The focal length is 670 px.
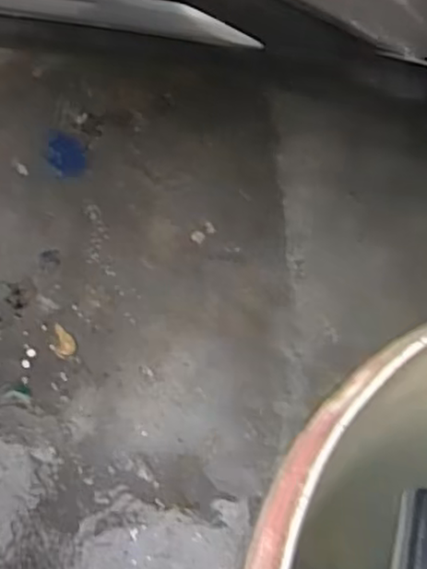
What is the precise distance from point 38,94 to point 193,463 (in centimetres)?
48.2

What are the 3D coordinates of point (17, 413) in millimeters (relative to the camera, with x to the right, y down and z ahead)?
(-188, 124, 631)

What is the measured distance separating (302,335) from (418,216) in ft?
0.661

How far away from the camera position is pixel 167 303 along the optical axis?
2.247ft

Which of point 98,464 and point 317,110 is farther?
point 317,110

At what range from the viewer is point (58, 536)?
0.581 m

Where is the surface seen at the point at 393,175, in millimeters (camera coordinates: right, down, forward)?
(203, -123, 767)

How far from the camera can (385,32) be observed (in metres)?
0.358

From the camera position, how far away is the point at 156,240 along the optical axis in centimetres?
72.0

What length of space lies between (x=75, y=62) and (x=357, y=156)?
36.0 centimetres

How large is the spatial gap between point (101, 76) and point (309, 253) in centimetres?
33.6

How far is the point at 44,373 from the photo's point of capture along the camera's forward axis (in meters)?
0.650

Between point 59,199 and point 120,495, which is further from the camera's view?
point 59,199

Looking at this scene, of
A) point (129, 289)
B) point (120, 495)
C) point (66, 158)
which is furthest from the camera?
point (66, 158)

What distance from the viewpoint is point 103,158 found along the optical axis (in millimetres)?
769

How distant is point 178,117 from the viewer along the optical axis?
2.589ft

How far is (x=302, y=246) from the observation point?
0.718m

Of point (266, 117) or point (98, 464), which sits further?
point (266, 117)

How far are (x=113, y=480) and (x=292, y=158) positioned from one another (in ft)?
1.330

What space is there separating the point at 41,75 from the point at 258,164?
0.982 ft

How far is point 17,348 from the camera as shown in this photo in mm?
663

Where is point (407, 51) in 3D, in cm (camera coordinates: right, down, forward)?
(10.4, -12.5, 36.6)

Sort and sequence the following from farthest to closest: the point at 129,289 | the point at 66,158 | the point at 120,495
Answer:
1. the point at 66,158
2. the point at 129,289
3. the point at 120,495
